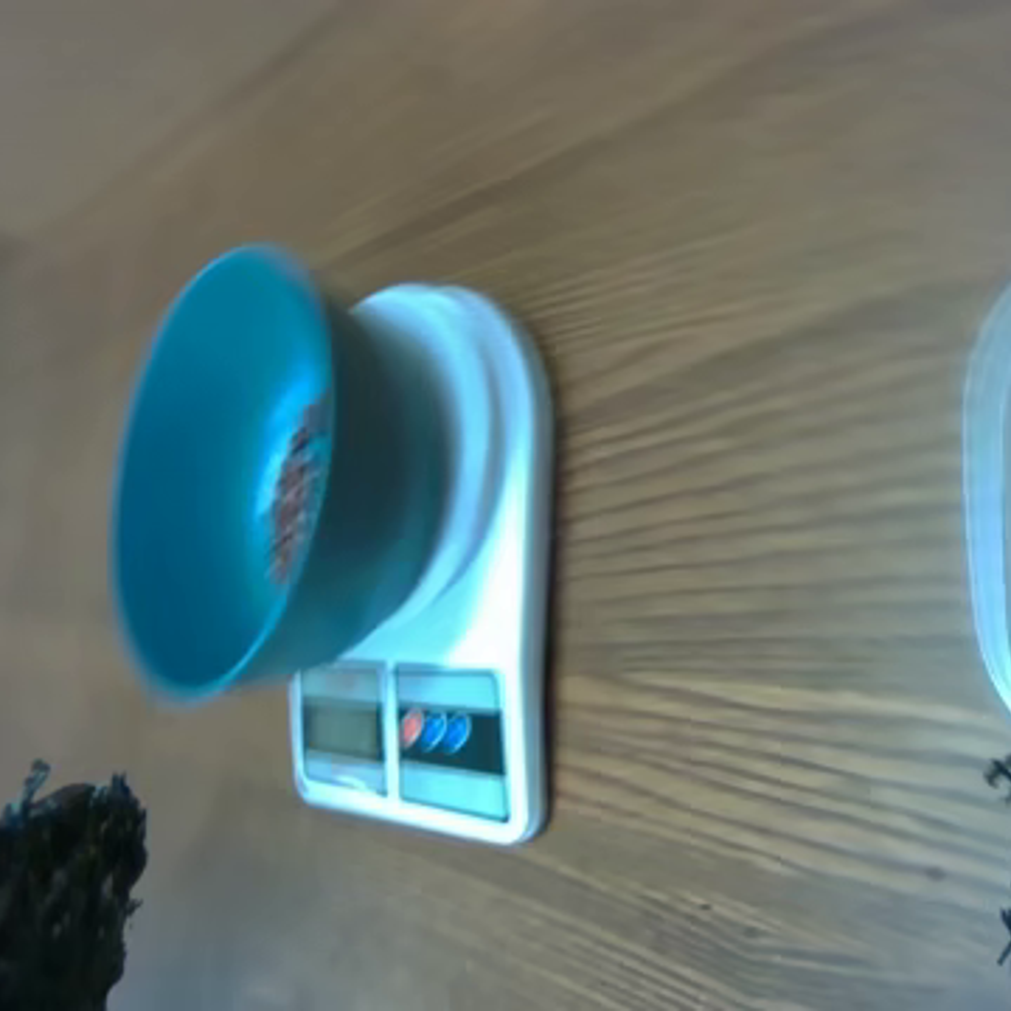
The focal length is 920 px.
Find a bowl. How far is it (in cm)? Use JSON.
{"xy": [237, 619], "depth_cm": 38.3}
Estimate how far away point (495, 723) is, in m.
0.331
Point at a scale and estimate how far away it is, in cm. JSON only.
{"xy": [417, 714], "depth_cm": 36.3}
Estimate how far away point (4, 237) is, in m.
0.902
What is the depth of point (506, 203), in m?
0.405
